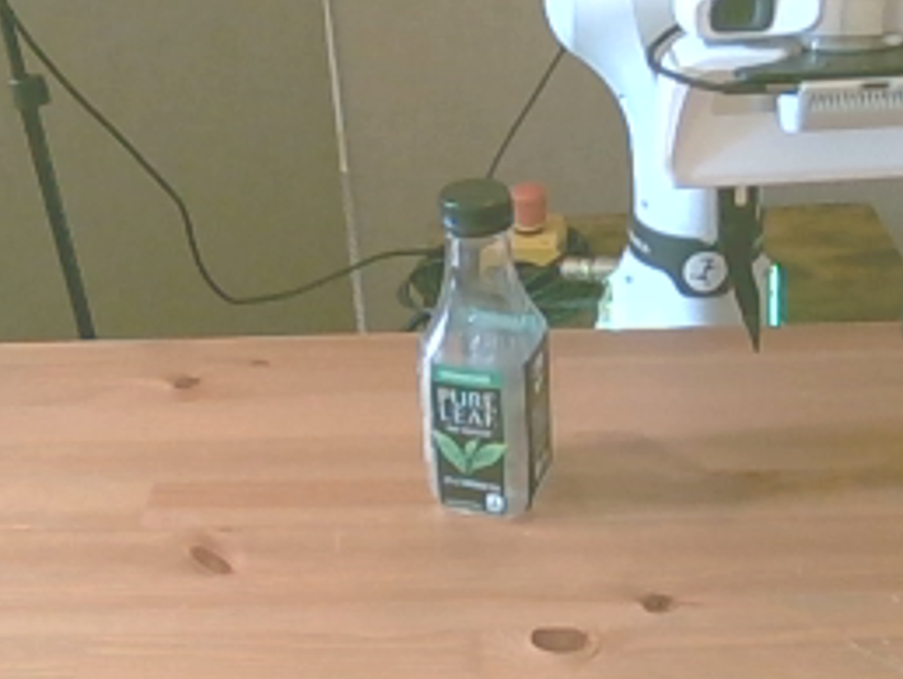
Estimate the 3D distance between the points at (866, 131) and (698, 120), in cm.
8.6
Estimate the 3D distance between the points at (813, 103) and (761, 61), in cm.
4.1
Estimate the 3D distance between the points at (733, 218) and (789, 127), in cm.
5.6
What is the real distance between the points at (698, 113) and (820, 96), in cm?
6.2
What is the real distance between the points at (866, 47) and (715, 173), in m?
0.095
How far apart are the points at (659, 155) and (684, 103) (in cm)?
3.0
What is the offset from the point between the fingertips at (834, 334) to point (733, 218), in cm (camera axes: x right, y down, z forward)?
-6.4, -5.8, -4.1
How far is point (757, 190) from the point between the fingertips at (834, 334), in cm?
10.1
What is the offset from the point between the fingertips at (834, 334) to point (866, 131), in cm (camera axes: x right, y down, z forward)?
-0.2, -9.8, -7.1
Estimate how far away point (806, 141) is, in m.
0.700
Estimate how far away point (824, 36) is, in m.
0.655
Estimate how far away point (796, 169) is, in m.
0.707
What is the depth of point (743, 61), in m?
0.673
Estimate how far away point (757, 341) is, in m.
0.759
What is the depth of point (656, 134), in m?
0.699
